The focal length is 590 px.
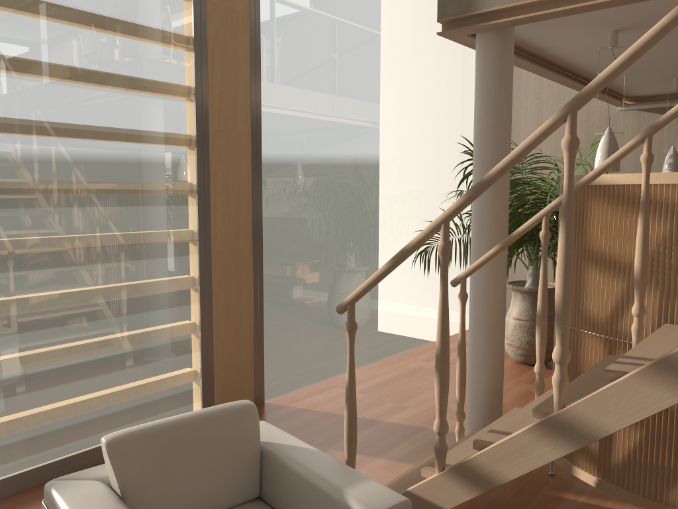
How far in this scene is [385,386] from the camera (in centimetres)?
474

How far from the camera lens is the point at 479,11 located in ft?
9.84

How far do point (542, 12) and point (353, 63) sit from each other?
231 cm

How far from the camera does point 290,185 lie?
14.5 feet

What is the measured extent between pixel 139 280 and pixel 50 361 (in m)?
0.66

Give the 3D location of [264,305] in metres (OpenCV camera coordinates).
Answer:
(-0.55, 0.37, 4.31)

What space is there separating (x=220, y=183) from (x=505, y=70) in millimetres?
1923

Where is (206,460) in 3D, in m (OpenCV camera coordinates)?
(-0.47, 0.74, 2.11)

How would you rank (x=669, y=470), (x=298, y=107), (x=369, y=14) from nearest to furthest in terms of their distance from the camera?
(x=669, y=470), (x=298, y=107), (x=369, y=14)

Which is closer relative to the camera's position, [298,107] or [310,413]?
[310,413]

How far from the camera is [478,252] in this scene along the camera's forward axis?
3244mm

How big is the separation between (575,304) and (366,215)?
2449 millimetres

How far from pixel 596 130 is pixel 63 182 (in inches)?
199

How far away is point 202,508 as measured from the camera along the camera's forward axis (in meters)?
2.08

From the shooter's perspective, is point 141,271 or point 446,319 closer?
point 446,319

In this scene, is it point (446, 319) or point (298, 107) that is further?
point (298, 107)

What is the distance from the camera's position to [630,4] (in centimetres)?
291

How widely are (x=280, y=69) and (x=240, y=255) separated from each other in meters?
1.39

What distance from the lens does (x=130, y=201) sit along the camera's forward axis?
343cm

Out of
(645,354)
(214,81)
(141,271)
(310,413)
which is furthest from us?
(310,413)

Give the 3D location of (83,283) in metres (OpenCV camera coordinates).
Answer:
(-1.41, 0.16, 3.24)

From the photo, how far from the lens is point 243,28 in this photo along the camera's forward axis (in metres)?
3.98

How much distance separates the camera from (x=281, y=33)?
14.0ft
